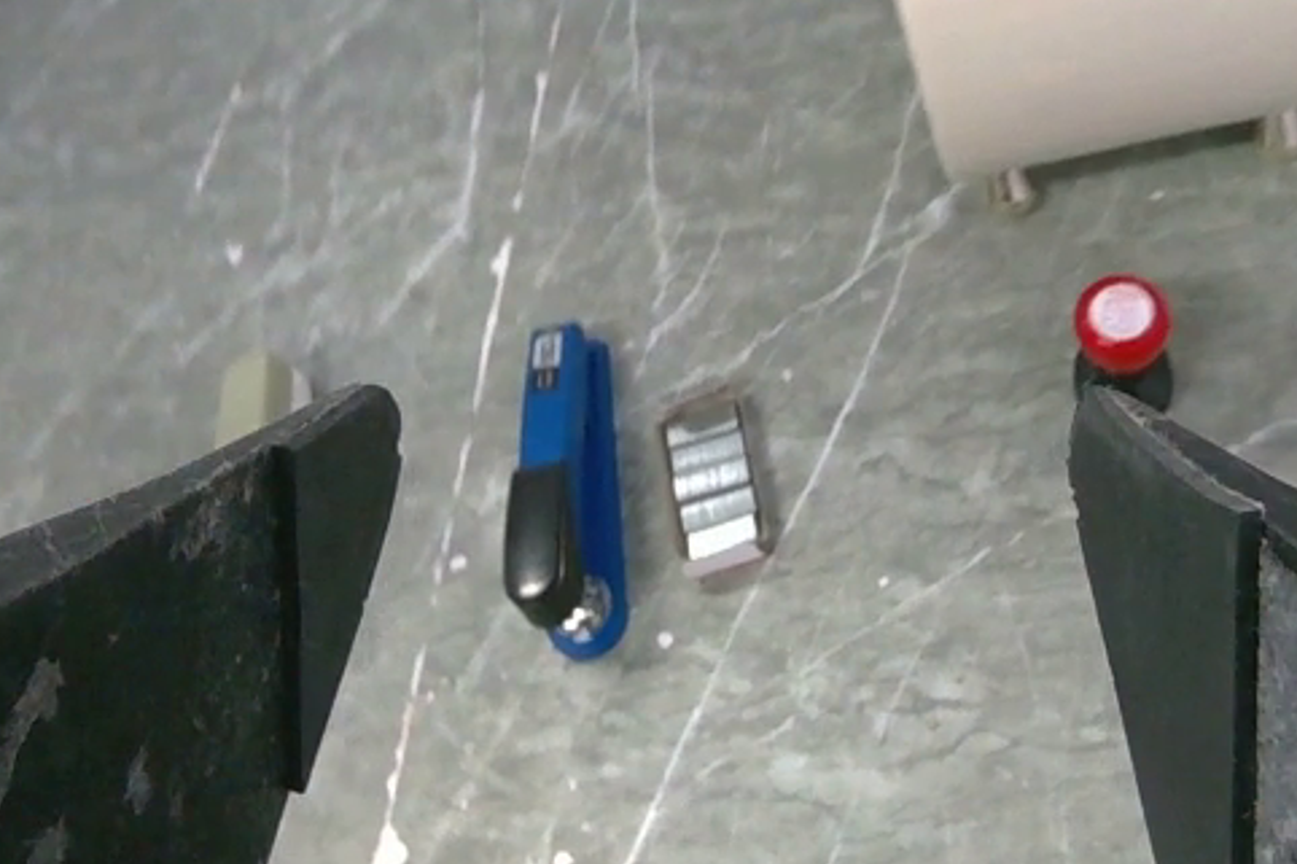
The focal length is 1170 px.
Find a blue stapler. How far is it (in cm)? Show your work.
Location: (566, 512)
Edges: (553, 327), (569, 655)
Span in the image = sqrt((569 - 553)^2 + (655 - 327)^2) = 328 px
Real span ≈ 14.8 cm
Distance from the camera = focal length * real span / span in the image = 1170 * 14.8 / 328 = 52.8 cm
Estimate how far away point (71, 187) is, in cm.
74.9
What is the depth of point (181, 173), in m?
0.73
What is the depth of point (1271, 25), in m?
0.41
